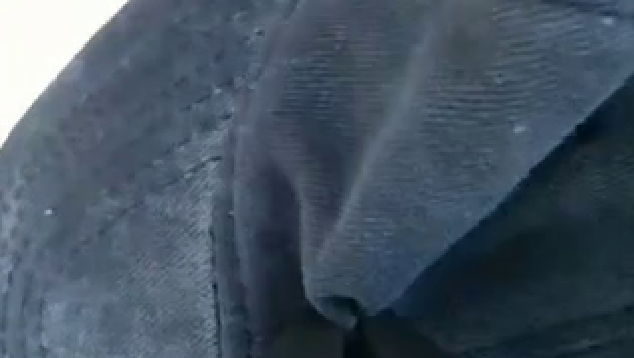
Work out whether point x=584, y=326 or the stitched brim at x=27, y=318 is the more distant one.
The stitched brim at x=27, y=318
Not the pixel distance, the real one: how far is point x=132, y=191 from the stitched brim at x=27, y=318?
3.3 centimetres
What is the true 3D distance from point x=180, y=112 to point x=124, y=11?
1.9 centimetres
